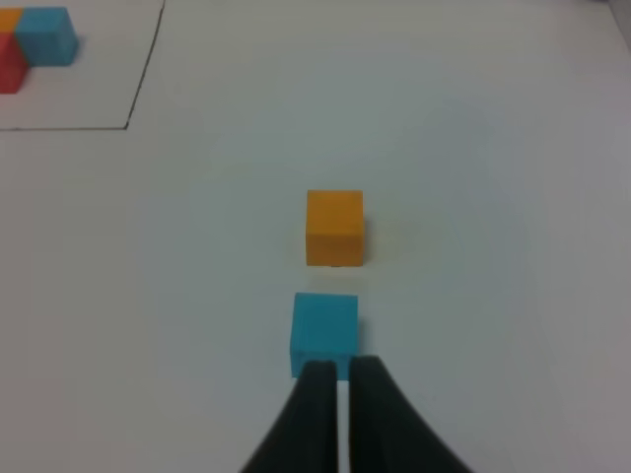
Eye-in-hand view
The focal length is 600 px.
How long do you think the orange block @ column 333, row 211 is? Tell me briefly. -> Estimated 5.5cm.
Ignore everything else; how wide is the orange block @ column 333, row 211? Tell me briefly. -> Somewhere near 3.9cm.
